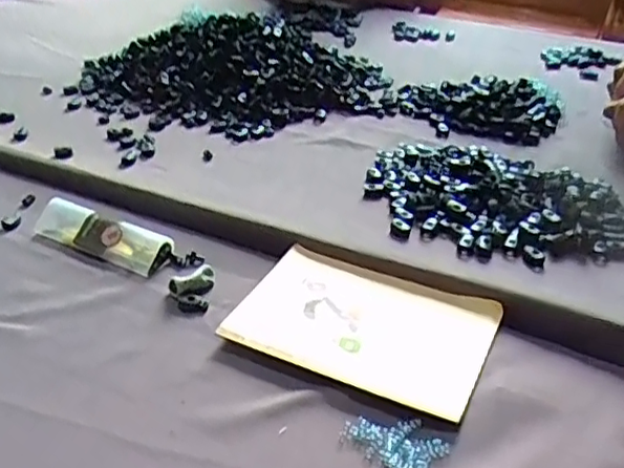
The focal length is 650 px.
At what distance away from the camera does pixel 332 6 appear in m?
1.369

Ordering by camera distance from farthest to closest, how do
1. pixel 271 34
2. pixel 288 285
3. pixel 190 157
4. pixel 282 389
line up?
pixel 271 34 > pixel 190 157 > pixel 288 285 > pixel 282 389

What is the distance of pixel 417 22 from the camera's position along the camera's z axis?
1.355 m

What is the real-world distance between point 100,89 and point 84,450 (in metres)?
0.664

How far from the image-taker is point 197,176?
77.1cm

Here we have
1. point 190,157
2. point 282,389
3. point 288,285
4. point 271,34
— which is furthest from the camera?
point 271,34

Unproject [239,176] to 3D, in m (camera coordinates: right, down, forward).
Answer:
(-0.086, -0.068, 0.771)

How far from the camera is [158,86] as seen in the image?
966 millimetres

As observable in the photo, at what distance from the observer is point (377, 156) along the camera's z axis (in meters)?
0.787

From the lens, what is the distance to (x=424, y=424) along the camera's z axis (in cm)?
47.5

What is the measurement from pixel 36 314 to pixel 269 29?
1.940 ft

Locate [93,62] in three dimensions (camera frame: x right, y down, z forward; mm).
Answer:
(-365, -287, 1081)

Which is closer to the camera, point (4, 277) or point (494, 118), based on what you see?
point (4, 277)

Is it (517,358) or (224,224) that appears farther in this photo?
(224,224)

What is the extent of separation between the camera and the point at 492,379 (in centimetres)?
50.2

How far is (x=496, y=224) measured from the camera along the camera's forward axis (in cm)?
65.1

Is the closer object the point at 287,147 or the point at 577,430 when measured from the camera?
the point at 577,430

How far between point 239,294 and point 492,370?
9.22 inches

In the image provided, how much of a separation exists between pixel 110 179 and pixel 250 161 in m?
0.166

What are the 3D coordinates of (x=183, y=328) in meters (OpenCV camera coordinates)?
(-0.113, 0.083, 0.567)

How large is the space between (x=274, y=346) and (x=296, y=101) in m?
0.475

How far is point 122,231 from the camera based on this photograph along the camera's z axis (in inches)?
25.95
